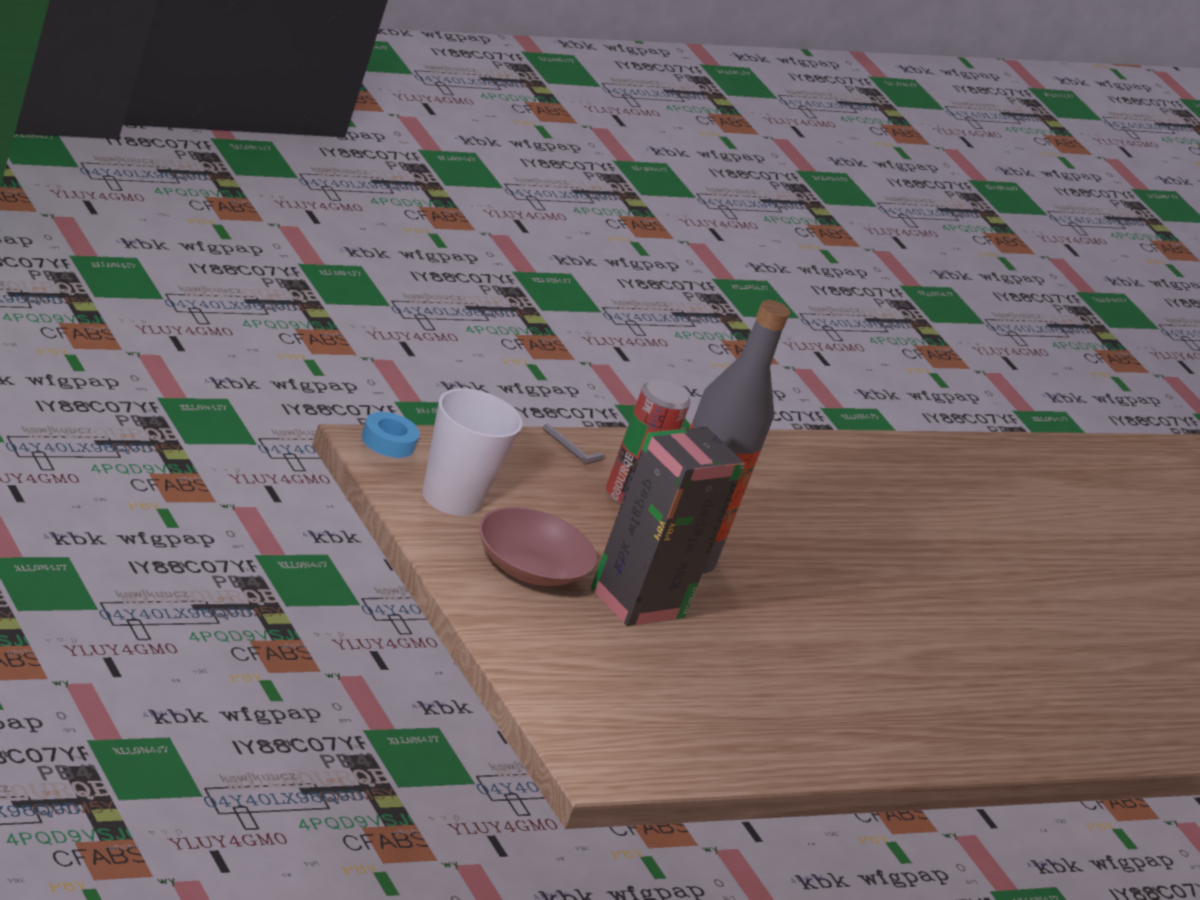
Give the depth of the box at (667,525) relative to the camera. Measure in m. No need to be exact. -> 3.7
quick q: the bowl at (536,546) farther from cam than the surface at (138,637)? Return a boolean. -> False
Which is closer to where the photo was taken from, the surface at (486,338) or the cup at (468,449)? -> cup at (468,449)
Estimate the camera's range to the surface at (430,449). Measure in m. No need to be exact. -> 3.8
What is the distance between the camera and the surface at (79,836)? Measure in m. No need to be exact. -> 4.6
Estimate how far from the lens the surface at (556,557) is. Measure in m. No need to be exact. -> 3.8
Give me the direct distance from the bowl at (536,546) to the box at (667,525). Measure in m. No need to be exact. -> 0.2
